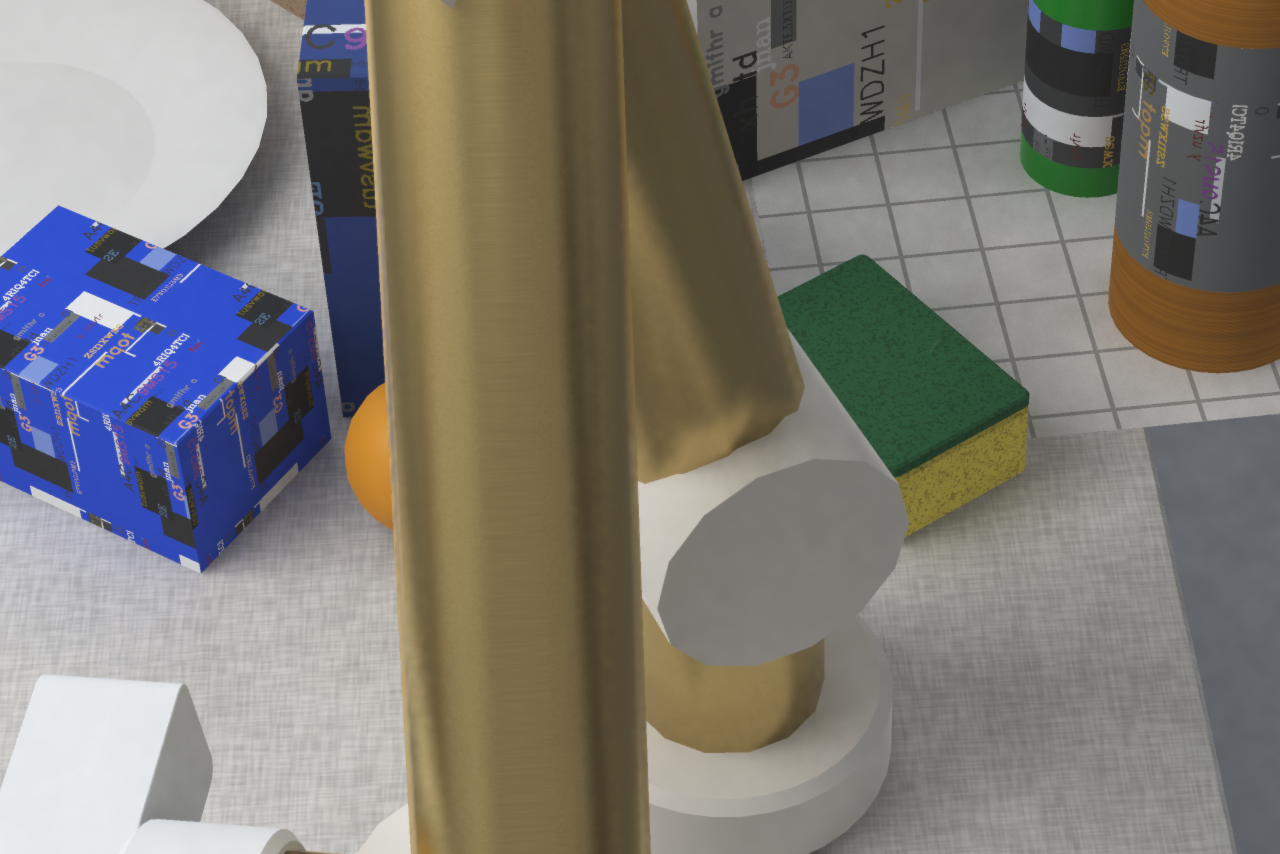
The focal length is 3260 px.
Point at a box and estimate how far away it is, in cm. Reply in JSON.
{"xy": [151, 388], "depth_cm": 112.0}
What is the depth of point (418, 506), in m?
0.81
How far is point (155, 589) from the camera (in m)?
1.14
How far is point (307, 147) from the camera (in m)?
1.11
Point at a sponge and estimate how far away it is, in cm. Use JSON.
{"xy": [911, 387], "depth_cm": 114.4}
